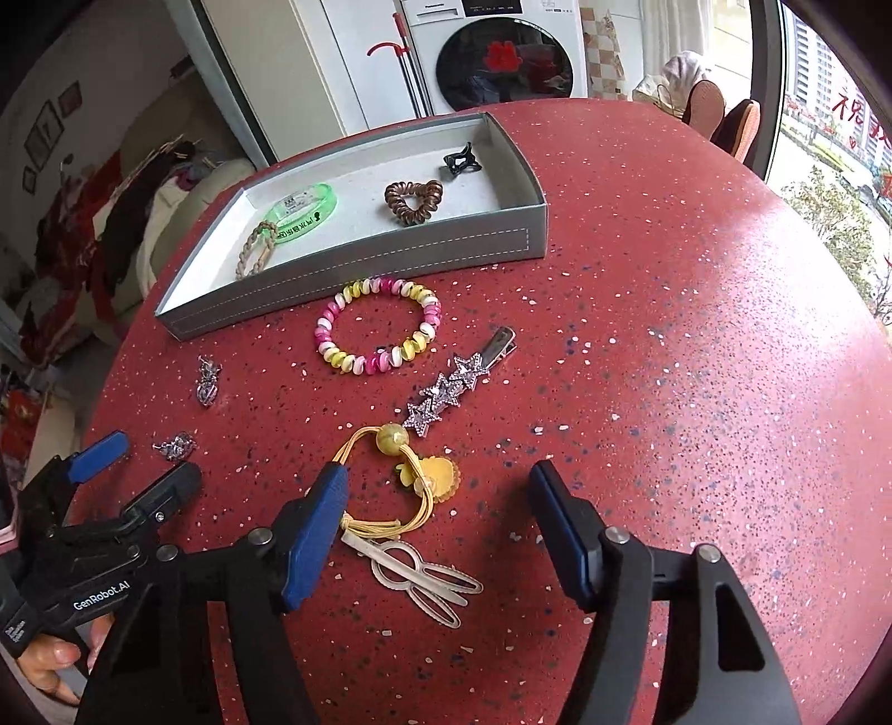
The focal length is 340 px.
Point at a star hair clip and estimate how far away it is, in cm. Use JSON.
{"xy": [444, 394], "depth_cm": 14.3}
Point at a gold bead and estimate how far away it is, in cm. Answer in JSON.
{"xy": [391, 436], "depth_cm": 13.4}
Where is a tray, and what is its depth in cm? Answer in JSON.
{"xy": [490, 217], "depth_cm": 15.8}
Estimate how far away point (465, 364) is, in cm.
14.6
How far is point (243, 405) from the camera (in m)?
0.177
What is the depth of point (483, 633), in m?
0.098
